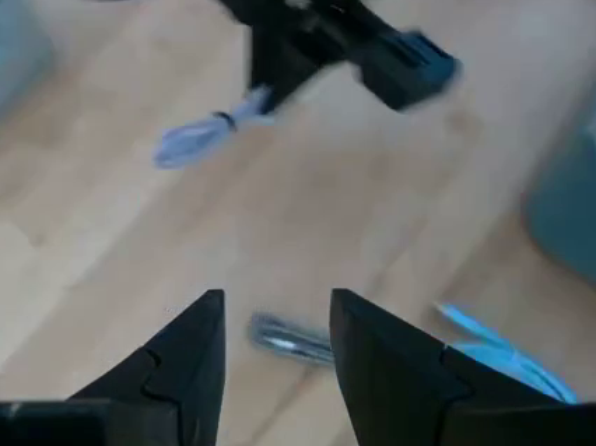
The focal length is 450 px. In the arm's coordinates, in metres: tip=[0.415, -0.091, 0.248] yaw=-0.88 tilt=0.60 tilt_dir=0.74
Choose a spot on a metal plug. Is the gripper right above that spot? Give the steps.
Metal plug: pixel (288, 336)
Going straight down, the gripper lands at: (258, 330)
Error right in the picture ≈ 0.023 m
Error up in the picture ≈ -0.003 m
Picture right, in the arm's axes = (cos(yaw), sin(yaw)) = (cos(-0.88), sin(-0.88)) = (0.637, -0.771)
Picture up, in the arm's axes = (-sin(yaw), cos(yaw)) = (0.771, 0.637)
Move = error right × picture right + error up × picture up = 0.023 × (0.637, -0.771) + (-0.003) × (0.771, 0.637) = (0.012, -0.020) m
Goal = tip + move = (0.415, -0.091) + (0.012, -0.020) = (0.427, -0.111) m
Distance to move = √(0.012² + (-0.020)²) = 0.023 m
Lined up (within 0.02 m)? 0.023 ≥ 0.02, so no
